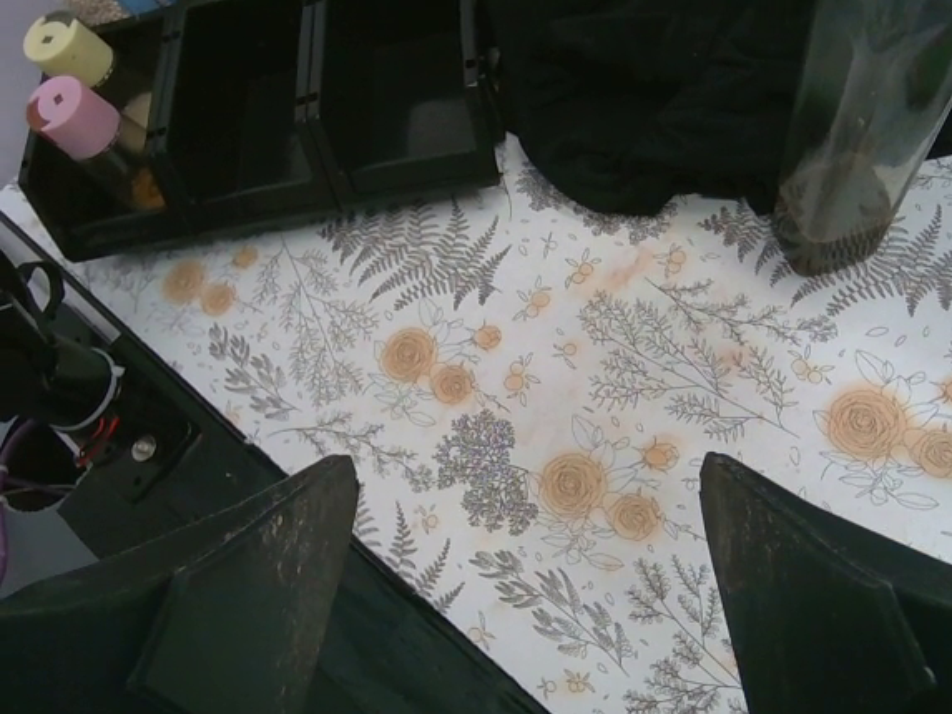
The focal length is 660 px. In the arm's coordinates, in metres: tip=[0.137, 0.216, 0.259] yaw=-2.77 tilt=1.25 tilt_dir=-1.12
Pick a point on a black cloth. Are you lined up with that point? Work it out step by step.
Black cloth: at (648, 92)
Going straight down, the gripper lands at: (634, 570)
Error right in the picture ≈ 0.031 m
Error up in the picture ≈ 0.299 m
Picture right, in the arm's axes = (cos(yaw), sin(yaw)) = (cos(-2.77), sin(-2.77)) = (-0.932, -0.363)
Picture up, in the arm's axes = (-sin(yaw), cos(yaw)) = (0.363, -0.932)
Move = error right × picture right + error up × picture up = 0.031 × (-0.932, -0.363) + 0.299 × (0.363, -0.932) = (0.080, -0.290) m
Goal = tip + move = (0.137, 0.216) + (0.080, -0.290) = (0.217, -0.074) m
Length of the move = √(0.080² + (-0.290)²) = 0.301 m
Lined up (within 0.02 m)? 0.301 ≥ 0.02, so no
